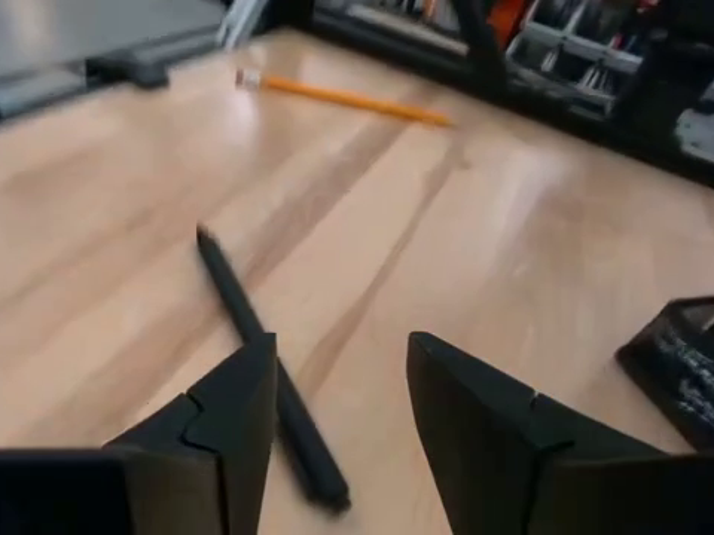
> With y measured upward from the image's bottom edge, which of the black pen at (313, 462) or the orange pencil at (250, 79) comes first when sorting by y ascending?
the black pen
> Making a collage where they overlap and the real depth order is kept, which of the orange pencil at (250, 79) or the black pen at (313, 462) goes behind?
the orange pencil
